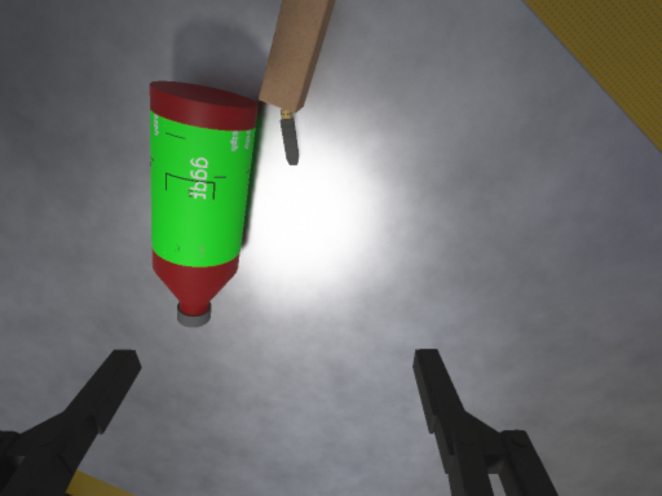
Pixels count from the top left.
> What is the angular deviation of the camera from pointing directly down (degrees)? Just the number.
28
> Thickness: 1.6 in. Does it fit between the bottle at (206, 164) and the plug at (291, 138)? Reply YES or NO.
NO
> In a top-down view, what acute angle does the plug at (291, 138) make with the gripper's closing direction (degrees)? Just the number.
84
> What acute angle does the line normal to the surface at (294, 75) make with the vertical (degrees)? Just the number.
0
